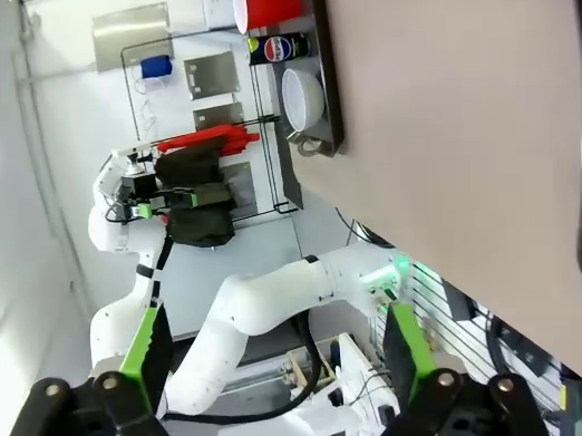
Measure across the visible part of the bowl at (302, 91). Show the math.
Physical span ~ 10.3 cm
Edge pixels: (303, 70), (303, 131)
Apparent span = 131 - 70 = 61 px
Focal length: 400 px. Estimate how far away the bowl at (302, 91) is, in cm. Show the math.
Depth = focal length * physical span / apparent span = 400 * 10.3 / 61 = 67.5 cm
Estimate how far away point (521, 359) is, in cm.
50.3
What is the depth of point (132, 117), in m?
3.566
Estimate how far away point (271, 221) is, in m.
4.433
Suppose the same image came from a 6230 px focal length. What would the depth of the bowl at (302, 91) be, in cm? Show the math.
Depth = focal length * physical span / apparent span = 6230 * 10.3 / 61 = 1052.0 cm
